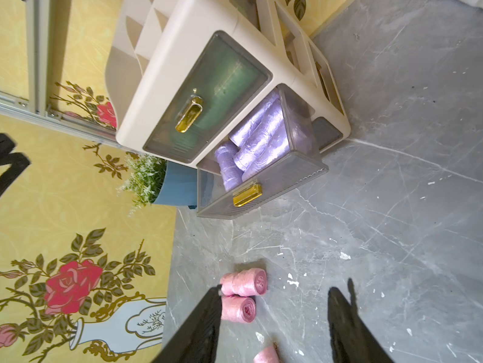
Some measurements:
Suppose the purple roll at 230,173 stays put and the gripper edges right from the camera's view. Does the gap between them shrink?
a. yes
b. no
b.

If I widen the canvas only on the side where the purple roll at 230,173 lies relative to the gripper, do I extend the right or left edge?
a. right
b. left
b.

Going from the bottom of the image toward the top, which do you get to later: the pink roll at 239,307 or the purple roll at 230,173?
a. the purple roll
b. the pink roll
a.

